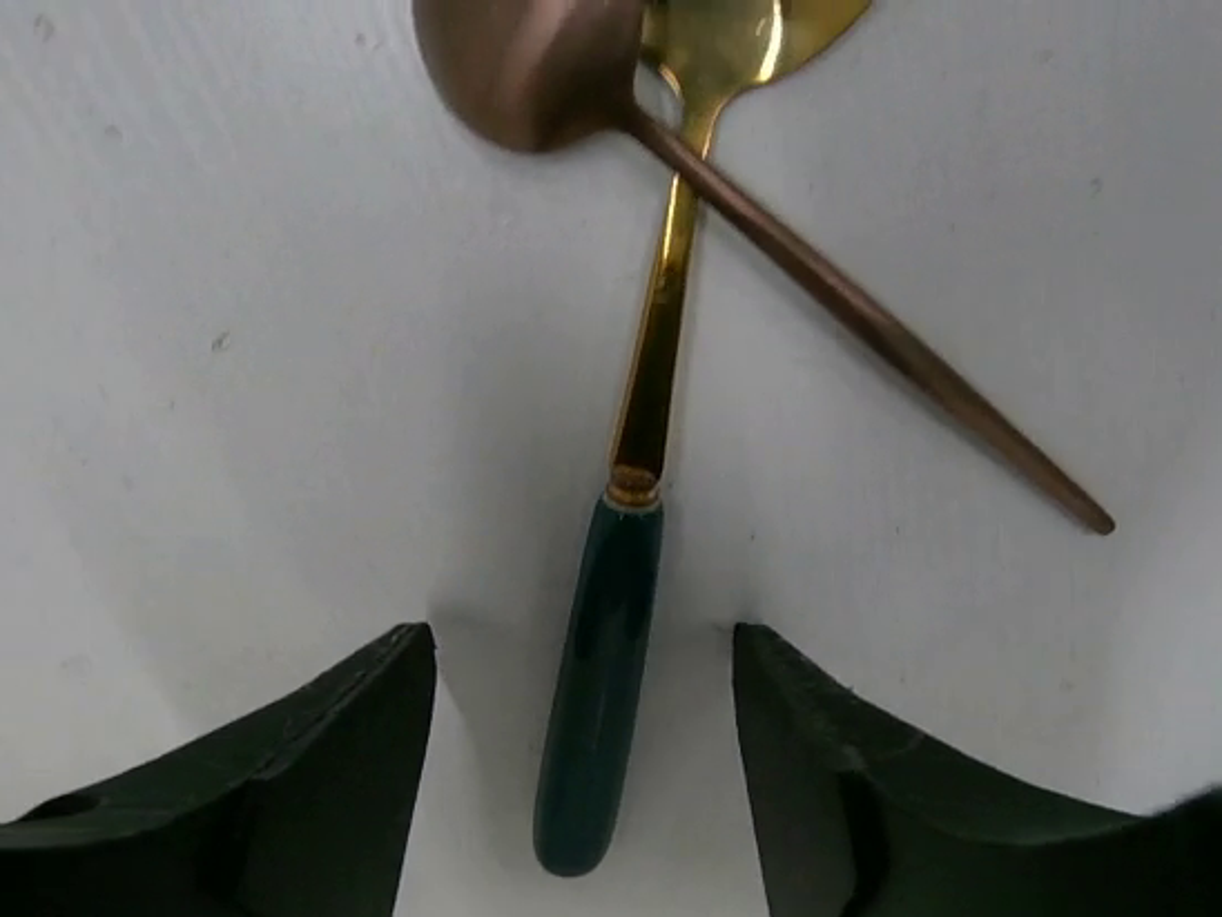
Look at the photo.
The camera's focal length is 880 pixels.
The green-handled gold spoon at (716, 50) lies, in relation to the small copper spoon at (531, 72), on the right side of it in the image.
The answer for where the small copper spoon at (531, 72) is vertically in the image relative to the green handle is up.
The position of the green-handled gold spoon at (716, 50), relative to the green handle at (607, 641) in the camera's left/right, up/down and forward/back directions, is 1 cm to the right, 7 cm up and 4 cm back.
